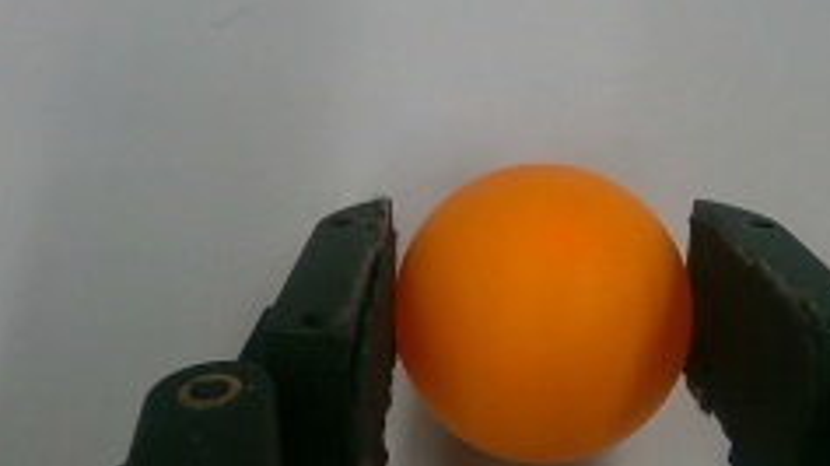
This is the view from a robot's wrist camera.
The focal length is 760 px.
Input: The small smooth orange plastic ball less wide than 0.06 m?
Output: Yes
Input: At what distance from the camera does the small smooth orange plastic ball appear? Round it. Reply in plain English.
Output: Seen from the camera, the small smooth orange plastic ball lies at a depth of 0.08 m.
